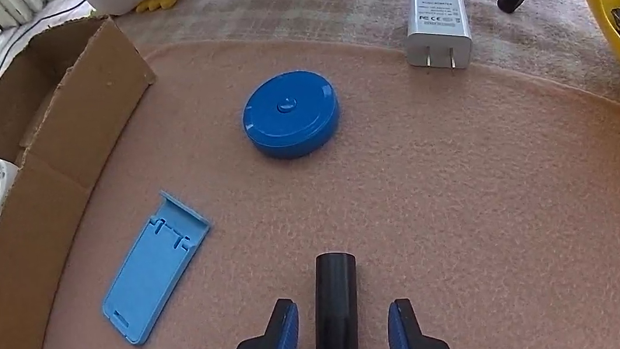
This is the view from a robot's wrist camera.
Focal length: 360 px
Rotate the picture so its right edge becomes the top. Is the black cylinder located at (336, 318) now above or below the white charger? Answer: below
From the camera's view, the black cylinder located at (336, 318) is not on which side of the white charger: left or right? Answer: right
